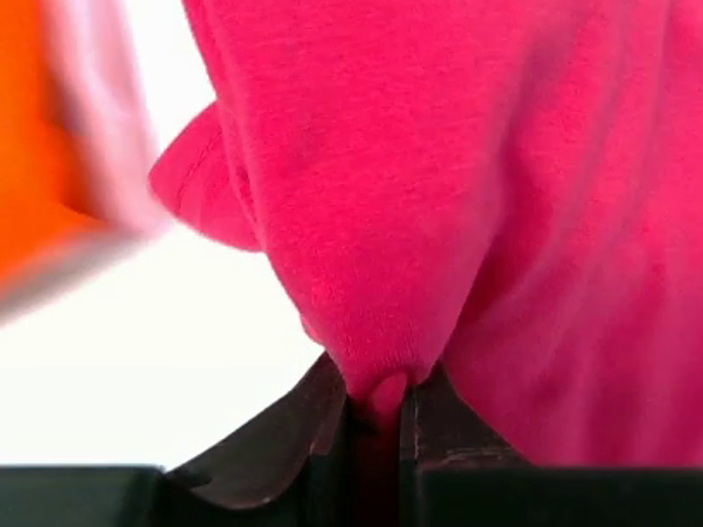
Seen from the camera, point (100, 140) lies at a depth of 31.7 cm.
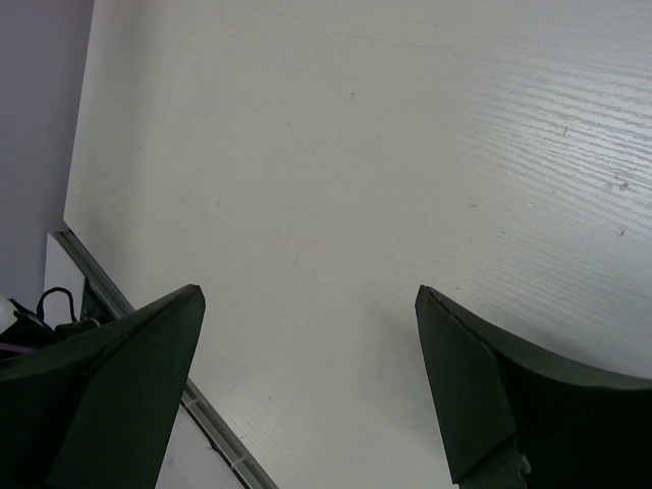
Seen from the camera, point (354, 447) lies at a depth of 30.6 cm.
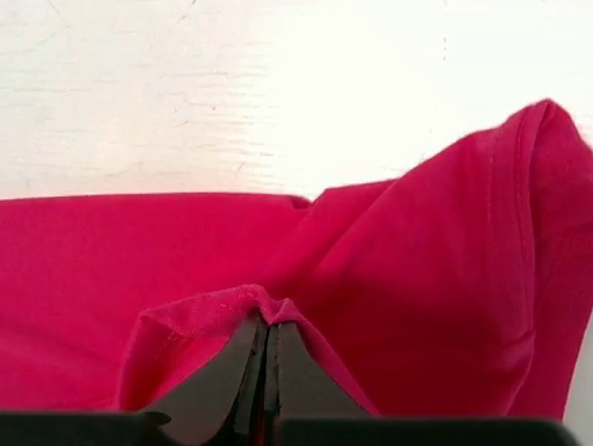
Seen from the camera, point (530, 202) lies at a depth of 17.4 cm.
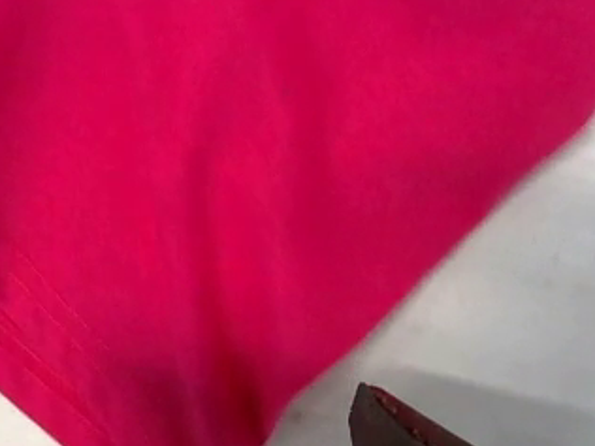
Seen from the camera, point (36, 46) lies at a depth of 19.0 cm.
